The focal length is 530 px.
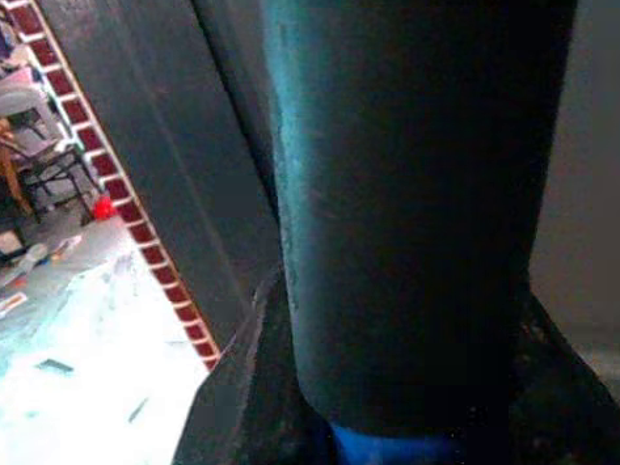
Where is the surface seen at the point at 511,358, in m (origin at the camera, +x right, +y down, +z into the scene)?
(0.024, 0.015, 0.061)

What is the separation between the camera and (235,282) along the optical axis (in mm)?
391

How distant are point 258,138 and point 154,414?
1241mm

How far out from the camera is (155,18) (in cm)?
30.5

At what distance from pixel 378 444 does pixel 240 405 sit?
0.016 m

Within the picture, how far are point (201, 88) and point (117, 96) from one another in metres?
0.048

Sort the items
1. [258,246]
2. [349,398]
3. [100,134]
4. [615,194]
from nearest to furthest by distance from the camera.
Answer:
[349,398] < [615,194] < [100,134] < [258,246]

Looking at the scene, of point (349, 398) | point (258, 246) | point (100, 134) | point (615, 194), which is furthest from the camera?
point (258, 246)

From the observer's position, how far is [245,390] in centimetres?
6.3

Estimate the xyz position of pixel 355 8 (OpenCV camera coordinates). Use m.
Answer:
(0.005, -0.025, 0.060)

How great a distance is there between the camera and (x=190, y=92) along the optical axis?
0.326 m

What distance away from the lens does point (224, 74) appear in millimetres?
326

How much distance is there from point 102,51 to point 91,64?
0.40 inches

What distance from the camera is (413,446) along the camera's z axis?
6.1cm

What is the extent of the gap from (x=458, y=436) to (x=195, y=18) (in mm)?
299

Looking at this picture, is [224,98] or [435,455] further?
[224,98]

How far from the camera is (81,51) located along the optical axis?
30.5cm

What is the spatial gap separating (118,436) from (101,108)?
1.262m

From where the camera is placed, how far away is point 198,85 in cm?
32.5

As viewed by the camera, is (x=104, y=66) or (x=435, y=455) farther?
(x=104, y=66)

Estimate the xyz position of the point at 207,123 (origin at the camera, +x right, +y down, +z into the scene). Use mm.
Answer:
(-63, -68, 336)

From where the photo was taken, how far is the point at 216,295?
1.288 feet
